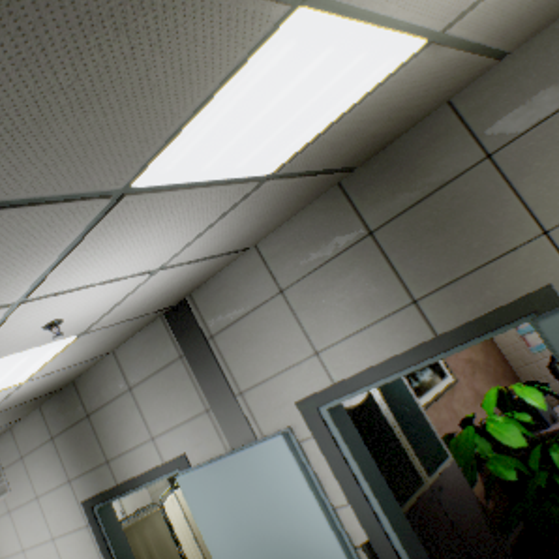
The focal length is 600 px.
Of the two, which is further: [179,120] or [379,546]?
[379,546]

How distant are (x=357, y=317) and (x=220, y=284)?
3.75 feet

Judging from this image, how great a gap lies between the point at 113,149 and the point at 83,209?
410 millimetres

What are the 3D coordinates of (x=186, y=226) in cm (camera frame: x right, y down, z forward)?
(-51, -29, 312)

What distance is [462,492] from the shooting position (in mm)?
5481

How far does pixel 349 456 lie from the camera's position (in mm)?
4366

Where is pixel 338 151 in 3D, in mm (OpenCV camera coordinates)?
(290, -705, 3310)

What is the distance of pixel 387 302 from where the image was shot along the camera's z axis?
3.99 m

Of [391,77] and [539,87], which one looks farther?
[539,87]

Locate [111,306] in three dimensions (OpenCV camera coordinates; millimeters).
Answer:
(-1141, 176, 3912)

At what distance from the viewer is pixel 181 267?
12.8 ft

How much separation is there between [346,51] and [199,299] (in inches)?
118

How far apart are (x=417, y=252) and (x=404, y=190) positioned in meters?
0.38

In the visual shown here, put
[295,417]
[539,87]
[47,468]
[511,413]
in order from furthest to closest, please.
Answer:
[47,468] → [511,413] → [295,417] → [539,87]

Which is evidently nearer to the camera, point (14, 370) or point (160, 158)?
point (160, 158)

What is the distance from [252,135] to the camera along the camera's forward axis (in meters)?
2.45

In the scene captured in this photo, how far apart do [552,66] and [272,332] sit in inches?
94.3

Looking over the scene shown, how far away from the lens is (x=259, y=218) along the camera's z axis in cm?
378

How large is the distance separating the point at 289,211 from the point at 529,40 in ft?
5.25

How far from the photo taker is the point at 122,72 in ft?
5.03

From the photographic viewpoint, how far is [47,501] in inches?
266

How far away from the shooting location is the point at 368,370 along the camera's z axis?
13.6 feet

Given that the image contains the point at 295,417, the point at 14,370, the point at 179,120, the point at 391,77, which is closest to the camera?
the point at 179,120
